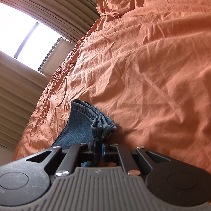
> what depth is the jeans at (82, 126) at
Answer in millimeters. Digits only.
206
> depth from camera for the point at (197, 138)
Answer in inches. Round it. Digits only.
4
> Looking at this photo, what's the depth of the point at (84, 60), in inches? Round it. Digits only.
18
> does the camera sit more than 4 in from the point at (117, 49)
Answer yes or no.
yes
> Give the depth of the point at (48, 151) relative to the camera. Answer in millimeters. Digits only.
77
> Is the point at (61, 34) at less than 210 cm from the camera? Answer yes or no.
yes
